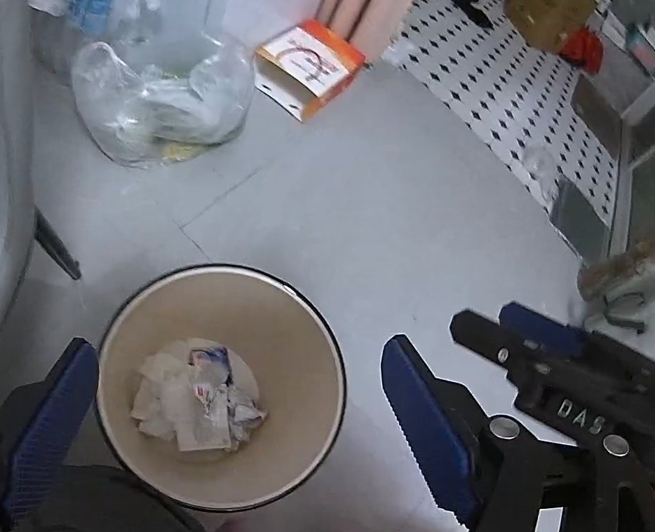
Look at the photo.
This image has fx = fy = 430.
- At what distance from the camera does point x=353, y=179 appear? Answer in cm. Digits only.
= 106.5
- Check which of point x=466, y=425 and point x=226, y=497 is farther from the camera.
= point x=226, y=497
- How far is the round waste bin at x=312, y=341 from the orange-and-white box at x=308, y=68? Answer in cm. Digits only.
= 79.9
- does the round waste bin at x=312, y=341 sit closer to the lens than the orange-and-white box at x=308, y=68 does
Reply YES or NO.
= YES.
